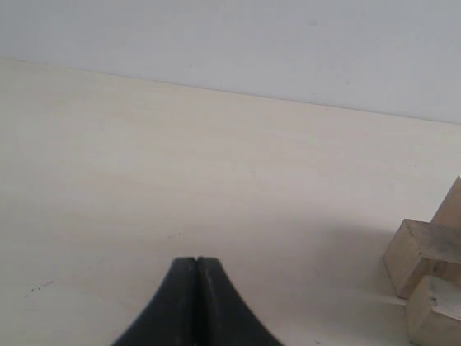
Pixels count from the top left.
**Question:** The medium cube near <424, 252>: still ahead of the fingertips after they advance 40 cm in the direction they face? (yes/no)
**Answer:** No.

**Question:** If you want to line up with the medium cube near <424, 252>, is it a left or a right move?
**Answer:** Pretty sure it's right.

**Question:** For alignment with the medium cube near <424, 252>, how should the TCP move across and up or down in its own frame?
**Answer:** Go 18.4 cm right and 10.0 cm down.

